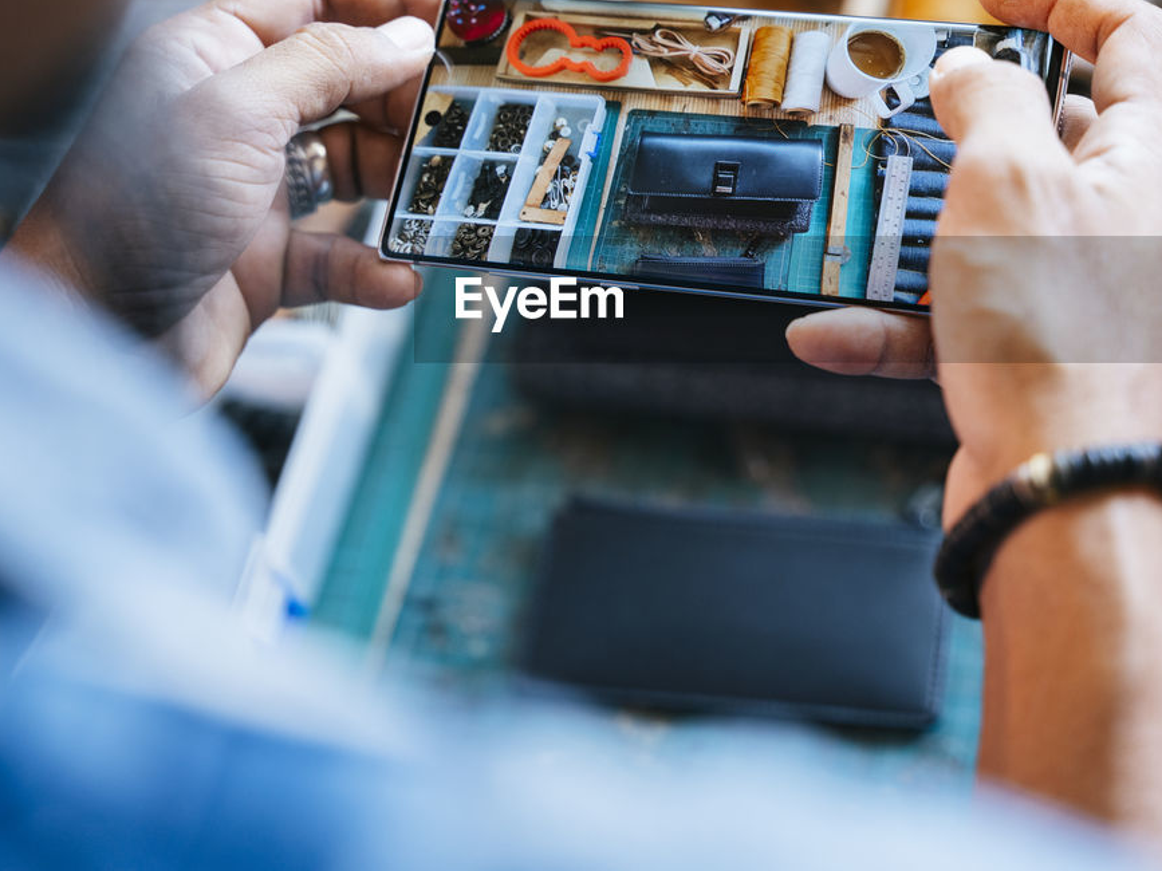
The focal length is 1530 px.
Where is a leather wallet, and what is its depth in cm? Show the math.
Position in the image: (743, 613)
Endpoints: (536, 595), (945, 633)
Size in the image = √((945 − 536)² + (633 − 595)²) = 411 px
Physical size ≈ 13.0 cm
Depth = focal length × physical size / size in the image = 1530 × 13.0 / 411 = 48.4 cm
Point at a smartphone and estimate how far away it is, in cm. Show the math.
Position in the image: (684, 146)
Endpoints: (406, 146), (1055, 119)
Size in the image = √((1055 − 406)² + (146 − 119)²) = 650 px
Physical size ≈ 15.6 cm
Depth = focal length × physical size / size in the image = 1530 × 15.6 / 650 = 36.7 cm
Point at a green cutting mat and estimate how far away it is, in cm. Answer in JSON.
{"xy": [794, 477], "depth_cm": 52.4}
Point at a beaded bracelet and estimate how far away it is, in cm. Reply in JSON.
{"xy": [1062, 487], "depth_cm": 32.4}
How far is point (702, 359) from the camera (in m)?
0.494
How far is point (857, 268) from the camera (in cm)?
35.9
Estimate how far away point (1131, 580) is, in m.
0.322
